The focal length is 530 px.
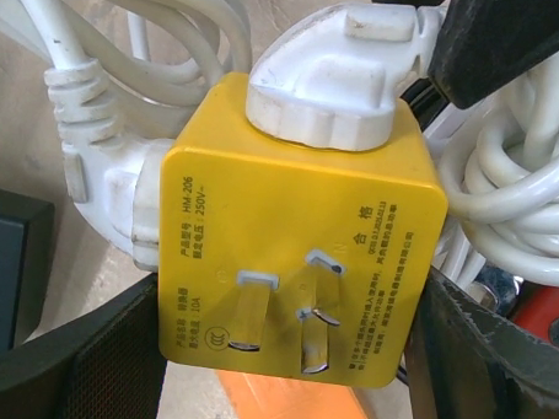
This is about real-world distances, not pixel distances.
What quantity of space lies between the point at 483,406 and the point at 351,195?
45 mm

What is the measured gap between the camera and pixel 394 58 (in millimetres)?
105

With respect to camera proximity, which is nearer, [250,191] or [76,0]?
[250,191]

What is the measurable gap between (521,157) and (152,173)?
88 millimetres

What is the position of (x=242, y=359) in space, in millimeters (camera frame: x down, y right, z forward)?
(36, -9, 131)

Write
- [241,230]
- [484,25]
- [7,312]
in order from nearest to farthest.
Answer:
[484,25]
[241,230]
[7,312]

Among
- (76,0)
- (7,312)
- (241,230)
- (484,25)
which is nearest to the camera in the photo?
(484,25)

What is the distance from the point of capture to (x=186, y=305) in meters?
0.124

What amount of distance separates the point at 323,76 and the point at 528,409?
7.0cm

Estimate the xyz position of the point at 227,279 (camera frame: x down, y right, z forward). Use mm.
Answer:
(15, -11, 119)

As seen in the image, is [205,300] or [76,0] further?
[76,0]

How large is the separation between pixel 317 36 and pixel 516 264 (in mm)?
71

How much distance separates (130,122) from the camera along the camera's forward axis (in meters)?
0.130

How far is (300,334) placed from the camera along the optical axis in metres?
0.125

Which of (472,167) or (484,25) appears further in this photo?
(472,167)

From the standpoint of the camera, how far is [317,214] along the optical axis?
0.356 ft

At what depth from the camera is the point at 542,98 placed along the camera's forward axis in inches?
4.47

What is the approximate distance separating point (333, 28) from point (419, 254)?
0.050 m

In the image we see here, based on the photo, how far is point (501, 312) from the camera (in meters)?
0.234

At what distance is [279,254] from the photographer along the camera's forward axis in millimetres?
114

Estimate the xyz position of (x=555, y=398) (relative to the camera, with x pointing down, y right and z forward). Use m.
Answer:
(0.024, 0.035, 0.065)

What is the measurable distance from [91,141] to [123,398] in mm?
57

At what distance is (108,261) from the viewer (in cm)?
27.6
